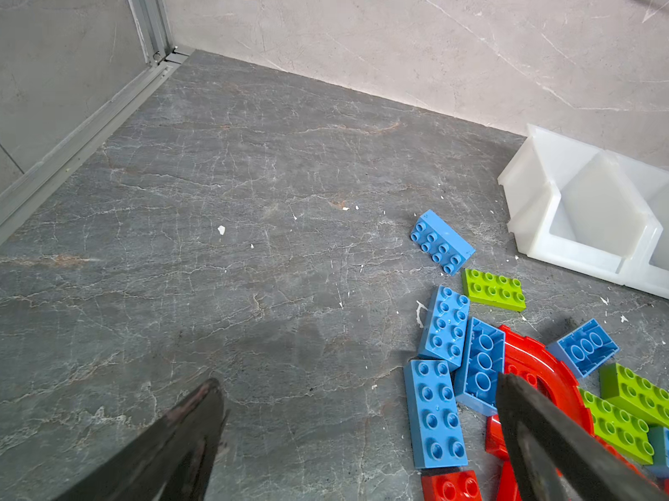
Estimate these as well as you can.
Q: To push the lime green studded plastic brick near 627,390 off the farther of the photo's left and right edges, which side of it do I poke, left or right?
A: right
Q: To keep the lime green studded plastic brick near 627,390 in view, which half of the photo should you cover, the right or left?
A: left
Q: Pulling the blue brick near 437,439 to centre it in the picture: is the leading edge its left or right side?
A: left
